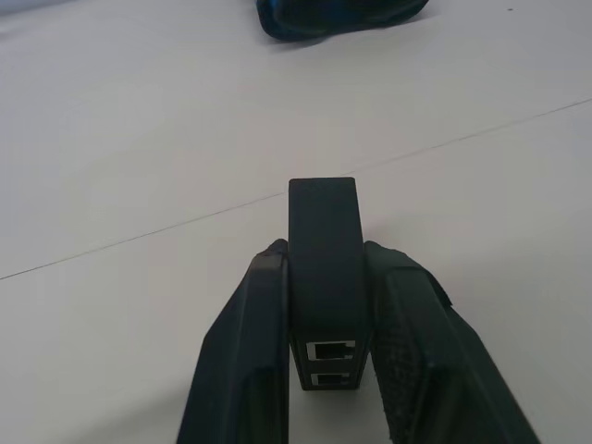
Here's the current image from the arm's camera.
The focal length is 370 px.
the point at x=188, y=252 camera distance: 15.8cm
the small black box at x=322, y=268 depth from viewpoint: 8.1cm
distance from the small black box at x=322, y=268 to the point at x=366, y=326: 1.6cm
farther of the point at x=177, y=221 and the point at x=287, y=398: the point at x=177, y=221
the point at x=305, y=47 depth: 27.1cm
